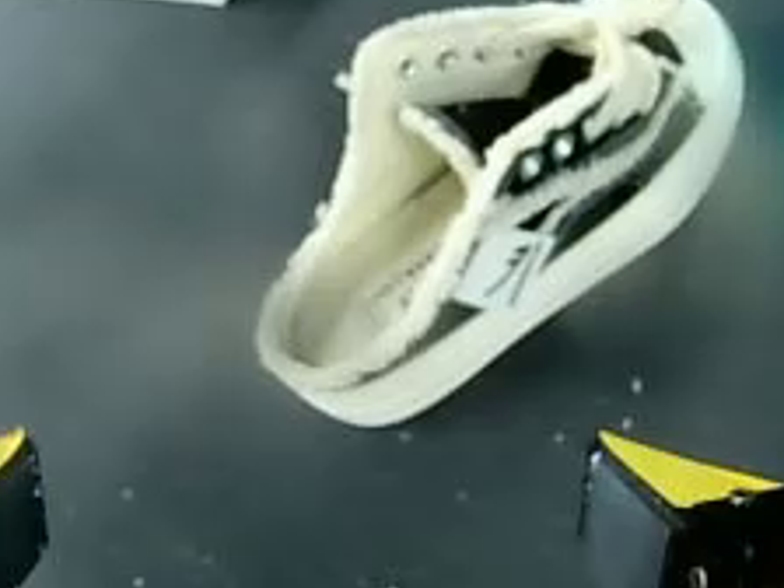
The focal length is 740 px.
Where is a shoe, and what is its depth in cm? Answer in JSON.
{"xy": [509, 204], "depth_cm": 25.6}
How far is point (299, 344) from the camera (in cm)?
29.7
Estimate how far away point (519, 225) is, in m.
0.264
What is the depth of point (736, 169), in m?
0.311
